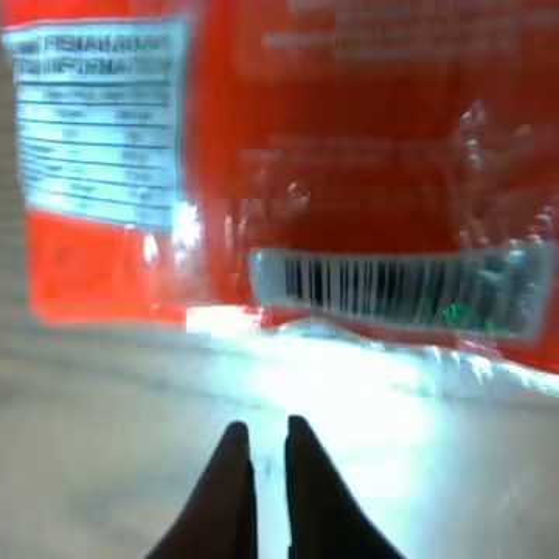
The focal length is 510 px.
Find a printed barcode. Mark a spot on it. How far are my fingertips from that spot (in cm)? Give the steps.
Where the fingertips would meet: pixel (255, 462), depth: about 9.5 cm
Printed barcode: pixel (472, 292), depth: about 6.6 cm
Ahead = object depth - fingertip depth = 6.6 - 9.5 = -2.9 cm
Right of the fingertips: about 2.9 cm
Down from the fingertips: about -3.3 cm
Distance = sqrt(ahead^2 + right^2 + down^2) = sqrt((-2.9)^2 + 2.9^2 + (-3.3)^2) = 5.3 cm
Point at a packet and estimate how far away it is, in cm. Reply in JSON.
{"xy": [311, 162], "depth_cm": 6.3}
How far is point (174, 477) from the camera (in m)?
0.141
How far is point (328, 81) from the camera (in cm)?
6.0
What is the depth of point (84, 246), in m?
0.084
